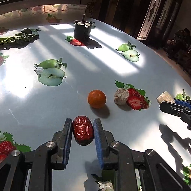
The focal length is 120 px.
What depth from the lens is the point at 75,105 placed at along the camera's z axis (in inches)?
7.70

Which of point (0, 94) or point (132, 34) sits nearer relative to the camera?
point (0, 94)

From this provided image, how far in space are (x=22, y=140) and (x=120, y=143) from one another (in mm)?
136

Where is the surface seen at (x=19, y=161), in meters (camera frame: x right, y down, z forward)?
(-0.046, 0.042, 0.052)

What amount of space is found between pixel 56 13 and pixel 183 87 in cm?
62.2

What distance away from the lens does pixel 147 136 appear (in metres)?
0.188

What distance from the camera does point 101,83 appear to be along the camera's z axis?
244 mm

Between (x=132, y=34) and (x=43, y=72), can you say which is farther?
(x=132, y=34)

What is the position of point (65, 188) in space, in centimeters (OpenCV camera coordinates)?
(-3.5, 12.0, 11.0)

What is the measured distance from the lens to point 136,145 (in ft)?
0.570

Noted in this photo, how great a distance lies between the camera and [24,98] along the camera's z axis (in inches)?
6.94

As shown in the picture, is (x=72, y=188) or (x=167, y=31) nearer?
(x=72, y=188)

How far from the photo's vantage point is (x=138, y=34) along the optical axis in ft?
7.244

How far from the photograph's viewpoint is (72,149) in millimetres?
148

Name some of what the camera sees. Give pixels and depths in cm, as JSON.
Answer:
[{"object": "round table", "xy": [17, 96], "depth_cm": 17.4}, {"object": "orange mandarin", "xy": [96, 99], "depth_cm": 18.6}, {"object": "dark red wrinkled date", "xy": [83, 130], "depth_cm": 10.4}]

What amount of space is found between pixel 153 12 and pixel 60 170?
2963mm

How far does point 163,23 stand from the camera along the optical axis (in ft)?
7.968

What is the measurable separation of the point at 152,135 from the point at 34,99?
0.733 ft
